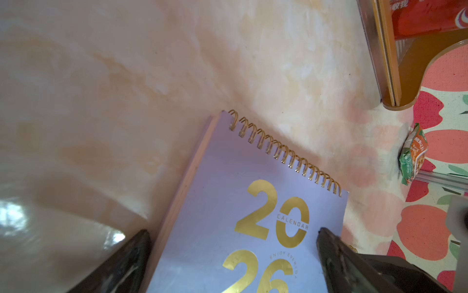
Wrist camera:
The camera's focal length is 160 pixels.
> how far forward must the claw go to be level with the red can
Give it in centimeters. Answer in JSON.
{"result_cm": 15.7}
> What up/down adjustment of the end effector, in its own frame, centers it on the red can (centimeters)? Answer in JSON. Use signs: + is down.
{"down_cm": -12.3}
> is the red can more right than the gripper fingers
Answer in JSON.
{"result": true}
